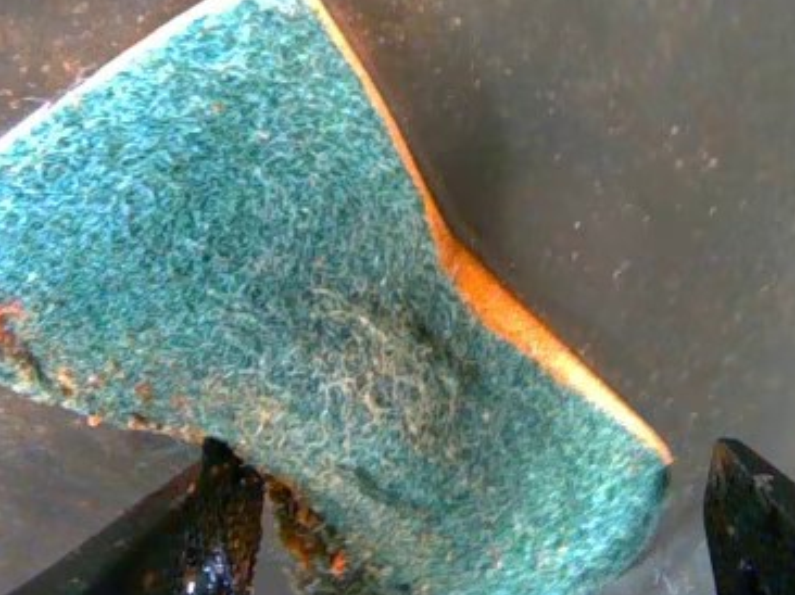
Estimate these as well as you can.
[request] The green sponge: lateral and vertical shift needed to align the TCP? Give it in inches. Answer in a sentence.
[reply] Shift it 1.4 inches to the left and 1.2 inches up.
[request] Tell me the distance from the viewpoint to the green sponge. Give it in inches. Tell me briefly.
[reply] Approximately 3.4 inches.
